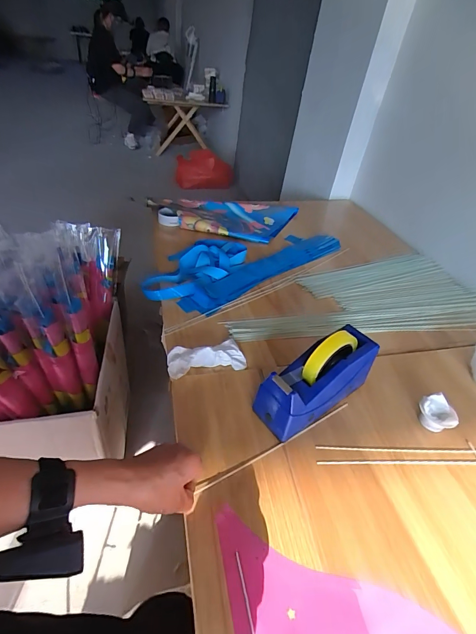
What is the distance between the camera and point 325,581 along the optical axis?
391mm

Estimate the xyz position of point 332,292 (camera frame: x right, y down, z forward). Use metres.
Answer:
(0.225, -0.061, 0.824)

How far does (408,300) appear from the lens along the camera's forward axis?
835 mm

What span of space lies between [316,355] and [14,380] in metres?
0.502

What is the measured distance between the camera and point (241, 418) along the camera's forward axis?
21.00 inches

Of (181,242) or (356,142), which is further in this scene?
(356,142)

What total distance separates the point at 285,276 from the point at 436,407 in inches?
17.11

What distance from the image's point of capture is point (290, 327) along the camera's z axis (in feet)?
2.320

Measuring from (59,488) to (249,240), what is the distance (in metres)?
0.803

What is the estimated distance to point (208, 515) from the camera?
1.398 feet

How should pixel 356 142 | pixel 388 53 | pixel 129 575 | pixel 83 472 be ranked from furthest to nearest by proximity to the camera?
1. pixel 356 142
2. pixel 388 53
3. pixel 129 575
4. pixel 83 472

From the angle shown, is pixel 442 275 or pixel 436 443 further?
pixel 442 275

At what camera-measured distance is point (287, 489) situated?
46.2 cm

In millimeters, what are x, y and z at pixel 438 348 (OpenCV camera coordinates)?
(408, 63, 717)

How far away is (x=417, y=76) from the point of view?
1.266 meters

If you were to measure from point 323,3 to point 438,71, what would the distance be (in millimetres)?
512

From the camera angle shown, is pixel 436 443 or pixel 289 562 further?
pixel 436 443

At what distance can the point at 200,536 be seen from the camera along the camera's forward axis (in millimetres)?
411

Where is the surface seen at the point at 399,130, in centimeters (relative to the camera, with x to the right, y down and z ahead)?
(71.0, -82.9, 148.1)

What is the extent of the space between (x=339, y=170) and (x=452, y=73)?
20.40 inches

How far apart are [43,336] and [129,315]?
0.844 meters

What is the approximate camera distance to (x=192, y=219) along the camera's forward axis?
0.992 meters

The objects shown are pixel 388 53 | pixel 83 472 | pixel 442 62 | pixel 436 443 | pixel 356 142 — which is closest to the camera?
pixel 83 472
